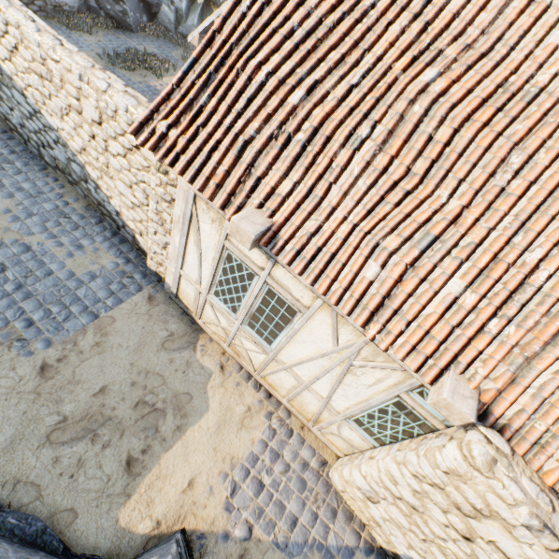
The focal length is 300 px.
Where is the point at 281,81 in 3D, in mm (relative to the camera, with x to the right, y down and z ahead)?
(25, -2508, 3768)

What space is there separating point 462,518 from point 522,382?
169cm

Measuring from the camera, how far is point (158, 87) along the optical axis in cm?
1087

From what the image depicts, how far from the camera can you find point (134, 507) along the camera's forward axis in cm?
409

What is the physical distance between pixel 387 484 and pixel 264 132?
498 centimetres

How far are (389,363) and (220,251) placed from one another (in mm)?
2700

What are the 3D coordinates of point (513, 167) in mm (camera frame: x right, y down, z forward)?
(2570, -1230, 3337)

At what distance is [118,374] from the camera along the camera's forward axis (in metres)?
4.95

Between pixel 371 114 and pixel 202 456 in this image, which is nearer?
pixel 371 114

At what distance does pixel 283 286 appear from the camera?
401 centimetres

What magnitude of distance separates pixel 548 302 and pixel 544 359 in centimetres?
60

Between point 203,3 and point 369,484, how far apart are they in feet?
61.6

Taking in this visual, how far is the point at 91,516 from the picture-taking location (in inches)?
153

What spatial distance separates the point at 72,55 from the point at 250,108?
11.1 feet

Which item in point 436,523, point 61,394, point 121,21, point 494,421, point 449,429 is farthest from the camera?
point 121,21

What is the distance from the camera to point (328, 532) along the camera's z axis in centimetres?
475

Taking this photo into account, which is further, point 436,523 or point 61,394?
point 61,394

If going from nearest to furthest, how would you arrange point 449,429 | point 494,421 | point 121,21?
point 494,421 < point 449,429 < point 121,21

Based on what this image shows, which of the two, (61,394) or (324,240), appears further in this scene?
(61,394)

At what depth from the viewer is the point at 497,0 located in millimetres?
3502

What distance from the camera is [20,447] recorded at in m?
4.01

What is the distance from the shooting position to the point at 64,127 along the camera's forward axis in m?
5.73

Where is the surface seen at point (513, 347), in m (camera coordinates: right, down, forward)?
(2.49, 0.72, 3.26)
